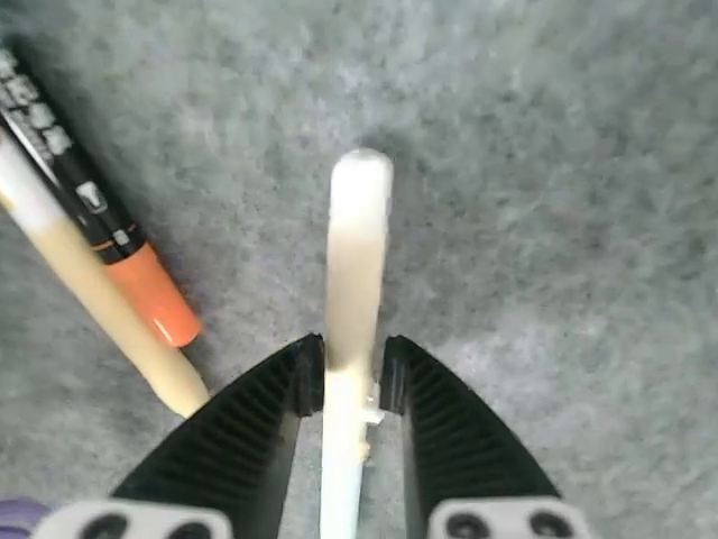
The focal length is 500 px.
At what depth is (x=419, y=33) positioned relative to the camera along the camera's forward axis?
0.312 feet

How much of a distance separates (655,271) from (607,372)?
32 millimetres

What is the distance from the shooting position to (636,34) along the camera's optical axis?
0.094m

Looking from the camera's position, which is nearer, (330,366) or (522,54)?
(522,54)

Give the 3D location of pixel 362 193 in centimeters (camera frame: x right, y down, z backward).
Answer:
(-0.1, -1.5, -9.8)

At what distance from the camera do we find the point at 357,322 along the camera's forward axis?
11.4 centimetres

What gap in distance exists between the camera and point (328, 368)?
124 mm

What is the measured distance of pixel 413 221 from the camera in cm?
11.5

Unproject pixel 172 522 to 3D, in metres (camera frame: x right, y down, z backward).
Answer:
(-0.027, 0.035, -0.070)

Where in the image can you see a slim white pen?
[357, 247]

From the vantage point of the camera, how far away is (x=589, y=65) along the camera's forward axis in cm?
9.7

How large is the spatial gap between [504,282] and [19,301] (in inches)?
4.82

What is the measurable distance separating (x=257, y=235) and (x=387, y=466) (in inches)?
3.38

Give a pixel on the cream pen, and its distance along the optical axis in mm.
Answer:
(79, 282), 113 mm

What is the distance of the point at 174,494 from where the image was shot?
0.079 meters

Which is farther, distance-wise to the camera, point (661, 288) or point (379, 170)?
point (661, 288)

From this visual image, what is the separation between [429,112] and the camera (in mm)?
103

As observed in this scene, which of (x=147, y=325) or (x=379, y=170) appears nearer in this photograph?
(x=379, y=170)

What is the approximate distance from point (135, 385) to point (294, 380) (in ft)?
0.202
